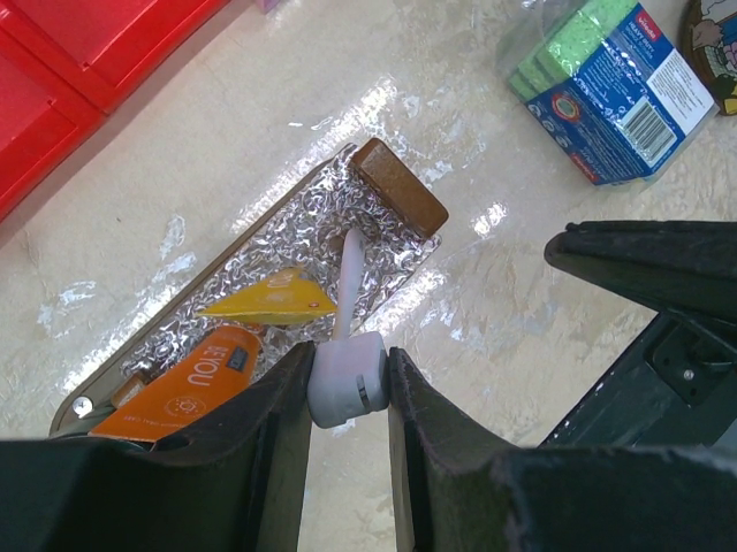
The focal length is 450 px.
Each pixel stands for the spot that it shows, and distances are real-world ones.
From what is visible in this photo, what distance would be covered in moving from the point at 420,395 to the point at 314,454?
279 millimetres

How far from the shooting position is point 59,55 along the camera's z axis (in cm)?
24.2

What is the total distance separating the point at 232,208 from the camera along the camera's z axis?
1.054 ft

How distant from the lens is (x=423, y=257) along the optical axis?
25.2cm

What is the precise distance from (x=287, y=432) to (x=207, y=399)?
9.5cm

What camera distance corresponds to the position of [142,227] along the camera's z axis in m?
0.311

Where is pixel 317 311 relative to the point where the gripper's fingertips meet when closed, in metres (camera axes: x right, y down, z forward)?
(-0.012, -0.014, 0.007)

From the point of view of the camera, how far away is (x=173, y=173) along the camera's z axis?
1.025ft

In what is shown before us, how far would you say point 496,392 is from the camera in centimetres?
36.9

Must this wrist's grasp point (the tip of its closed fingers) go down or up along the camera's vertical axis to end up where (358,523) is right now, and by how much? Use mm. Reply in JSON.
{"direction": "down", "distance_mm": 171}

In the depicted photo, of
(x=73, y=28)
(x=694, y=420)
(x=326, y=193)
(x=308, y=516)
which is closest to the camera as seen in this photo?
(x=326, y=193)

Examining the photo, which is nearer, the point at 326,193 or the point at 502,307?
the point at 326,193

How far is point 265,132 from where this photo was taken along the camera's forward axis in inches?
12.66

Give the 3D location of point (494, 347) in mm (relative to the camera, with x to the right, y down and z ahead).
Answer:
(97, 56, 366)

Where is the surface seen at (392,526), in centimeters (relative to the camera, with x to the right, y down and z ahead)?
(1.3, 20.0, 36.2)

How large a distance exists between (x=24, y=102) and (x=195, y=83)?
0.352 ft

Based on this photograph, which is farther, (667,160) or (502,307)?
(502,307)

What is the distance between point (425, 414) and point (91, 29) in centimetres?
34.5

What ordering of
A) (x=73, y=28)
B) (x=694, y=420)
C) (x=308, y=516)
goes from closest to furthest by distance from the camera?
(x=73, y=28) < (x=308, y=516) < (x=694, y=420)

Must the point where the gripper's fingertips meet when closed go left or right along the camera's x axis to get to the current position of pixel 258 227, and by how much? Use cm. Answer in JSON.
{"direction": "left", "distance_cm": 5.7}

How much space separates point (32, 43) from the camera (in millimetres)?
231

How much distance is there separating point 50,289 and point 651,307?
0.352m

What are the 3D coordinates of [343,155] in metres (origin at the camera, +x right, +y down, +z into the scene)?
(-0.017, -0.066, 0.240)

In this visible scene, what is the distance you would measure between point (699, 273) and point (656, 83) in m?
0.307

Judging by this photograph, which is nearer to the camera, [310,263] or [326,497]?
[310,263]

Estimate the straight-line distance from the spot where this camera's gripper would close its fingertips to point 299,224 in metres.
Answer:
0.111

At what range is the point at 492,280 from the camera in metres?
0.361
